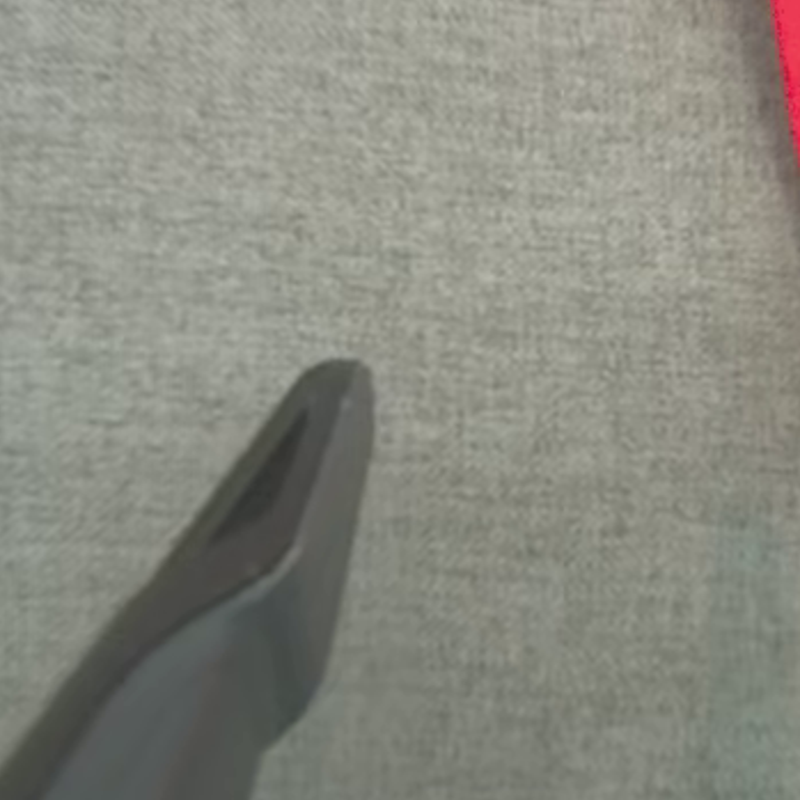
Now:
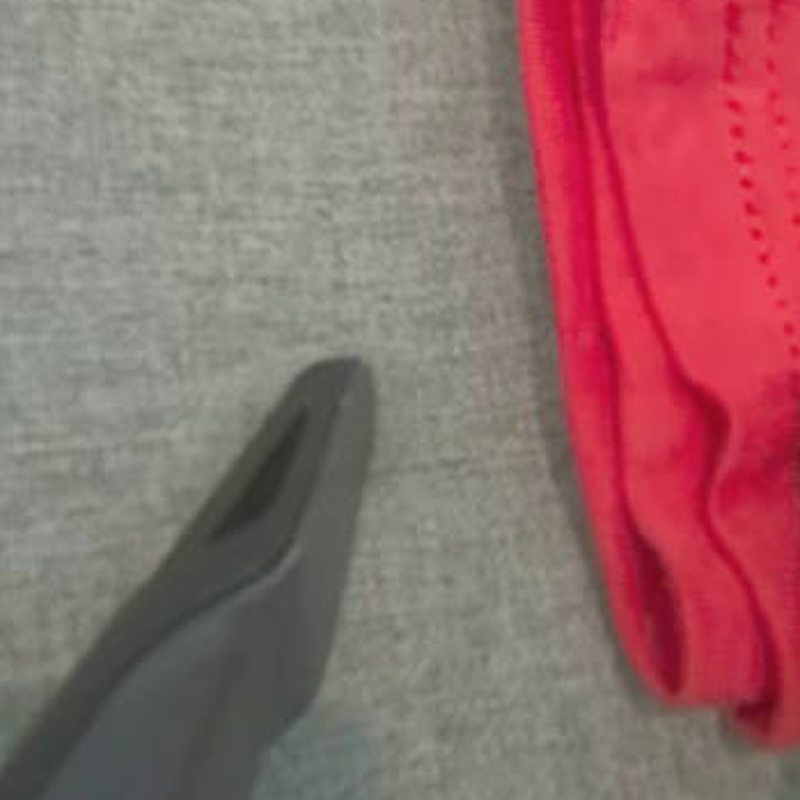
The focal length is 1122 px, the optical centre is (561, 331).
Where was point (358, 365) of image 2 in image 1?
moved
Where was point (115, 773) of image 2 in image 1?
on the gripper
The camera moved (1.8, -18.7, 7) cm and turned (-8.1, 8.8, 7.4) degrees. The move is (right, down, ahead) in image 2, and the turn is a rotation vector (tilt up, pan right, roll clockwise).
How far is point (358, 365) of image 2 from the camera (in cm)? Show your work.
Match in image 1: it moved, so can't triangulate
Estimated depth ≈ 9.0 cm
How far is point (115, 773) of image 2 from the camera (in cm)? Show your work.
Match in image 1: it moves with the camera, so can't triangulate
Estimated depth ≈ 6.5 cm
